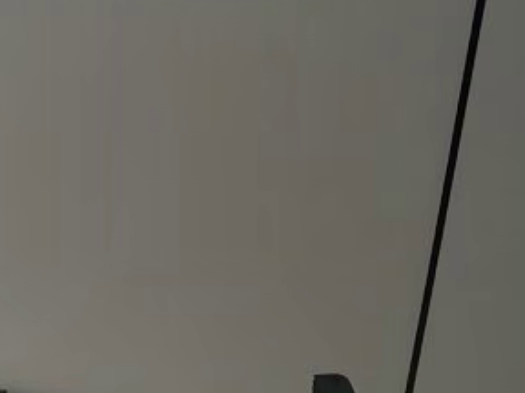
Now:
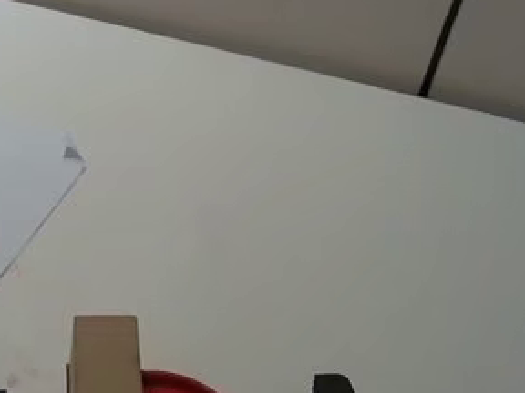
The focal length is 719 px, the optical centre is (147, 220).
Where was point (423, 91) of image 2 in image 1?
out of view
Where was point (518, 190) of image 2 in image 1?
out of view
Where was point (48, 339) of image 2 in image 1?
out of view
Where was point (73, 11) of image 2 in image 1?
out of view
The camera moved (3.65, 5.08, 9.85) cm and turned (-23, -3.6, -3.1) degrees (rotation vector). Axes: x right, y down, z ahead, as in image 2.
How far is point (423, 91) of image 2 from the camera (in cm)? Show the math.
Match in image 1: out of view, so can't triangulate
Estimated depth ~ 38.7 cm
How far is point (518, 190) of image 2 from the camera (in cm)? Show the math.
Match in image 1: out of view, so can't triangulate
Estimated depth ~ 32.4 cm
